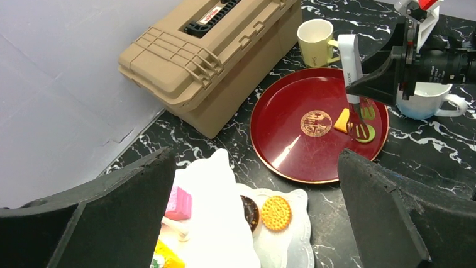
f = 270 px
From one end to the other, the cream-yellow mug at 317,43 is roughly 11.6cm.
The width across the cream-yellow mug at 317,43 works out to 7.5cm.
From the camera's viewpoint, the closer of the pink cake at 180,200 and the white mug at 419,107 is the pink cake.
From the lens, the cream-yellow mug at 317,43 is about 61.2cm away.
